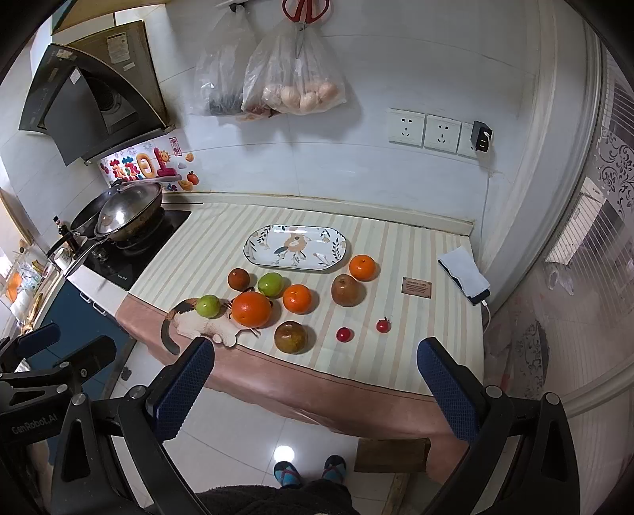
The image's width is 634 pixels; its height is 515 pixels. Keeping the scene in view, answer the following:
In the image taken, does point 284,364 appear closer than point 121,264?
Yes

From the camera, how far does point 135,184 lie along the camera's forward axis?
0.732m

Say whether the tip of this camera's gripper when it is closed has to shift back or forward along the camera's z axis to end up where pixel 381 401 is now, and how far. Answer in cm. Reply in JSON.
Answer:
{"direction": "forward", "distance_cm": 26.9}

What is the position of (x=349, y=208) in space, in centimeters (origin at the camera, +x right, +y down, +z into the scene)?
(10.5, -18.5, 73.6)

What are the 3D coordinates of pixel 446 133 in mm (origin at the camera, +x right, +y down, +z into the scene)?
(317, -327, 465)

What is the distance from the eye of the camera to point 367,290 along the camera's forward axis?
0.566m

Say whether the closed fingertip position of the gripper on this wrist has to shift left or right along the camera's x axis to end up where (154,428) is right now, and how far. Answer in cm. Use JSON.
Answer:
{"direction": "left", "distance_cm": 5.6}

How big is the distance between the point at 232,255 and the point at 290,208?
0.259m

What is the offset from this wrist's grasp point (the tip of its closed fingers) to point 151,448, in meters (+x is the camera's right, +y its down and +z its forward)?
(-0.047, 0.014, -0.086)

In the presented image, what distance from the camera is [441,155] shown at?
519 mm

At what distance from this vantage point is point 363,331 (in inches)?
19.65

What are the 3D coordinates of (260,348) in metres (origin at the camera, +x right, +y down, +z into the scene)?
(-0.116, 0.168, 0.492)

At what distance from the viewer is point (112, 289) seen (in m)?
0.644

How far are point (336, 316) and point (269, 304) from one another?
0.146 m

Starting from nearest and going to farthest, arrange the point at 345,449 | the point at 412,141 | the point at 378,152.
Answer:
the point at 412,141, the point at 378,152, the point at 345,449

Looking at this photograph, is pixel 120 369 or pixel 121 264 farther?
pixel 120 369

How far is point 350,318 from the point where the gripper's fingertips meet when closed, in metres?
0.406

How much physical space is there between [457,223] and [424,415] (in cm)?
54.4

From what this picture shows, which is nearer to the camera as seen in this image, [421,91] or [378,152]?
[421,91]

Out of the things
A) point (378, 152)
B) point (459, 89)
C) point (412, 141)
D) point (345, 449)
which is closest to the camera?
point (459, 89)

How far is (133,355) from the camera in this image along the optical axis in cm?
128.9

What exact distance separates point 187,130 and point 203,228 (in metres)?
0.363

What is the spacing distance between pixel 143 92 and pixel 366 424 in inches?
41.67

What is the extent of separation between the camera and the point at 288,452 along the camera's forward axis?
93.2 centimetres

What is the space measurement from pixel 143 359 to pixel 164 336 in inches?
46.10

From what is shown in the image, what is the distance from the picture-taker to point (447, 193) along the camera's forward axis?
593 millimetres

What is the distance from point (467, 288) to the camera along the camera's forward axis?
0.517 m
